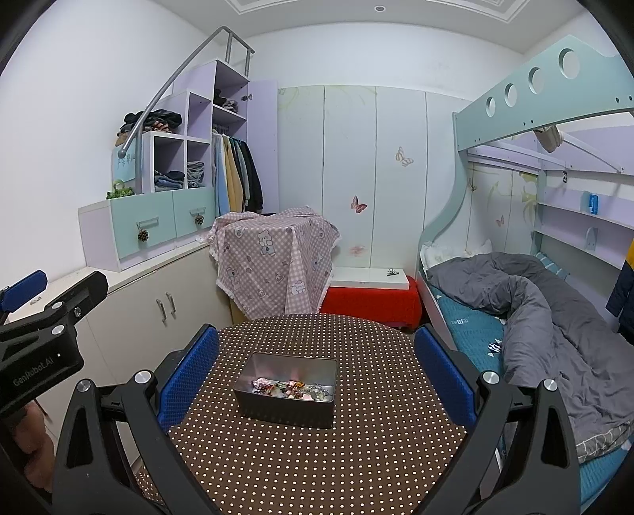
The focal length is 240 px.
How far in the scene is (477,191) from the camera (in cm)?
158.1

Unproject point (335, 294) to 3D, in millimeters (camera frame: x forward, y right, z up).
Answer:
(1656, 138, -249)

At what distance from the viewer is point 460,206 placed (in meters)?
1.631

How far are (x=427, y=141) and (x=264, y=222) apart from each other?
1.340m

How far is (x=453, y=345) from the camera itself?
0.918 m

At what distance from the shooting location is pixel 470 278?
1273mm

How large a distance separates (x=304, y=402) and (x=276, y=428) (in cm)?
7.9

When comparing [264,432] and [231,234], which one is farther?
[231,234]

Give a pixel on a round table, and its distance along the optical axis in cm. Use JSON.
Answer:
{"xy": [357, 456], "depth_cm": 24.5}

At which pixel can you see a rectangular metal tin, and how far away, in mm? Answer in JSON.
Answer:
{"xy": [286, 390], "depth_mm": 368}

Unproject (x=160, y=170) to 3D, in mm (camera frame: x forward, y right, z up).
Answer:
(1115, -872, 496)

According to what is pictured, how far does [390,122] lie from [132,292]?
1.901m

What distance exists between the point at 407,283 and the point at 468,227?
28.91 inches

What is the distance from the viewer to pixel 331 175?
178.3cm

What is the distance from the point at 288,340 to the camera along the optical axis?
20.61 inches

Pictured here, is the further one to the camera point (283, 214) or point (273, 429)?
point (283, 214)

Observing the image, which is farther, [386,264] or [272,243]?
[386,264]

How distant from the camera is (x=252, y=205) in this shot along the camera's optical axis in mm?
1681

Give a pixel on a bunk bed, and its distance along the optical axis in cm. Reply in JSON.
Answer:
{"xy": [472, 323], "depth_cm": 98.3}

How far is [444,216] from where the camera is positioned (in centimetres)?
168.3
